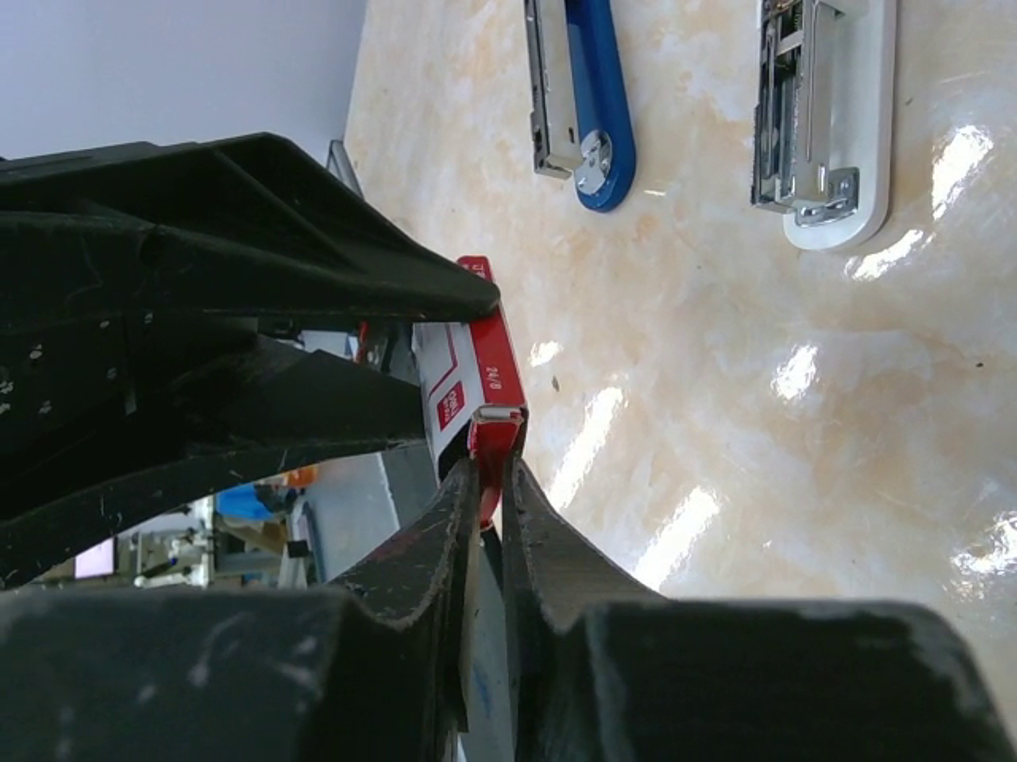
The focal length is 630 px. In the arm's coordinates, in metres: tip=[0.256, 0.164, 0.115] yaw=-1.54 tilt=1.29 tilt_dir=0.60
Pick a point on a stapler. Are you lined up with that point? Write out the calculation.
Stapler: at (823, 111)
Where the gripper would land if it went straight down: (786, 462)
Offset right in the image ~ 0.035 m
Offset up in the image ~ 0.095 m
Image right, in the arm's axes = (cos(yaw), sin(yaw)) = (cos(-1.54), sin(-1.54)) = (0.031, -1.000)
Image up, in the arm's axes = (-sin(yaw), cos(yaw)) = (1.000, 0.031)
Move = offset right * image right + offset up * image up = 0.035 * (0.031, -1.000) + 0.095 * (1.000, 0.031) = (0.096, -0.032) m
Goal = tip + move = (0.256, 0.164) + (0.096, -0.032) = (0.352, 0.132) m
Length of the move = sqrt(0.096**2 + (-0.032)**2) = 0.101 m
Lined up (within 0.02 m)? 0.101 >= 0.02, so no
